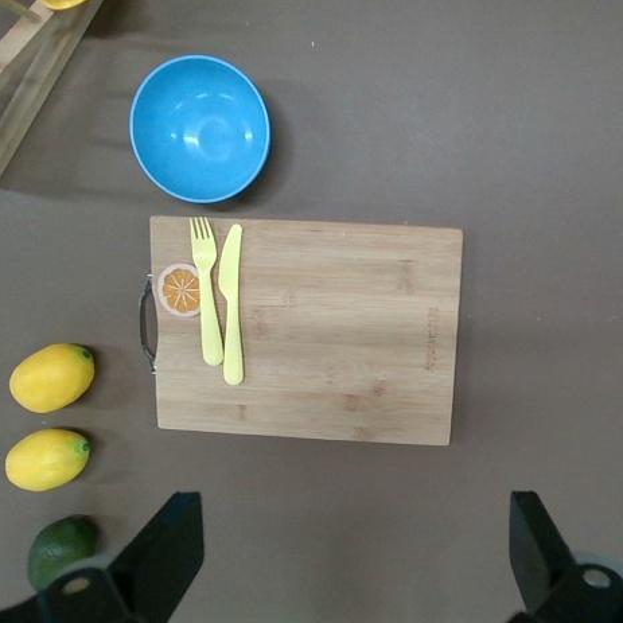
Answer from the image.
### Check the distance from my fingertips to the orange at (178,287). Give it in cm.
about 44 centimetres

### What lateral offset do the fingertips have to make up to be aligned with the bamboo cutting board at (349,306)? Give it in cm.
left by 3 centimetres

### How far does the arm still need to advance before the fingertips are even with the bamboo cutting board? Give it in cm.
about 39 centimetres

### For the gripper to line up with the bamboo cutting board, what vertical move in the tool frame is needed? Give it in cm.
up by 3 centimetres

